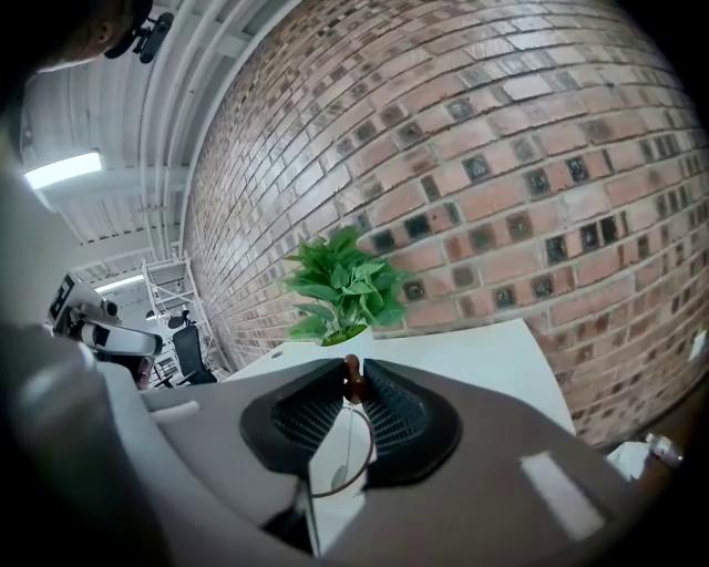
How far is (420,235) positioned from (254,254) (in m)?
0.65

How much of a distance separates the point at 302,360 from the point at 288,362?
0.06 meters

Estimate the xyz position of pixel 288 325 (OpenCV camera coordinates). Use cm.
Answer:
(-26.9, 18.2, 63.2)

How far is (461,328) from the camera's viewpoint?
1.001ft

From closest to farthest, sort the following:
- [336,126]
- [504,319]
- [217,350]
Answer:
1. [504,319]
2. [336,126]
3. [217,350]

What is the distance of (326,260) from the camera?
11.59 inches

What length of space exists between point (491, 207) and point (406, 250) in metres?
0.18

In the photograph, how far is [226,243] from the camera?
79.4 centimetres

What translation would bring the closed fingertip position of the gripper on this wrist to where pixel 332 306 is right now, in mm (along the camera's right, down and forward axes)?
(-32, -8, 173)

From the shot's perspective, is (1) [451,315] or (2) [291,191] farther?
(2) [291,191]

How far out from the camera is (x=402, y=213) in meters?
0.31

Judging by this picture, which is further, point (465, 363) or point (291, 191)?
point (291, 191)

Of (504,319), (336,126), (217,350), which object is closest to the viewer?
(504,319)

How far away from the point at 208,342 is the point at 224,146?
89.67 inches

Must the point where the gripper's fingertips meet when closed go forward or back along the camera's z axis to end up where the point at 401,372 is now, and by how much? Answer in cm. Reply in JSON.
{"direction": "back", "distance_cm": 1.9}

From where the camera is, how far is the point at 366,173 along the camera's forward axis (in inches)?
12.76

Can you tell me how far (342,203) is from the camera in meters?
0.37

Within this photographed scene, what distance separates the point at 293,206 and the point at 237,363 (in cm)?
184.2

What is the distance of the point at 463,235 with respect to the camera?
0.866 feet

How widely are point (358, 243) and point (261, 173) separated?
473mm

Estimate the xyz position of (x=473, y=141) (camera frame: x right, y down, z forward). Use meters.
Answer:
(0.205, -0.242, 0.205)

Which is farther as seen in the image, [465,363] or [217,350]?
[217,350]

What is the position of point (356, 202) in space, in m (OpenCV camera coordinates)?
(0.001, -0.174, 0.355)

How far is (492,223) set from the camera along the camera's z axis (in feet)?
0.76

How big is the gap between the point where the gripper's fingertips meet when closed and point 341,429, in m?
0.19

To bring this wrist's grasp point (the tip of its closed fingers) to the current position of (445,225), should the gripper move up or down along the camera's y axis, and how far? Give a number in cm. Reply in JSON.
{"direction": "up", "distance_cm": 15.2}

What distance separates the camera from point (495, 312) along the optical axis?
262 mm
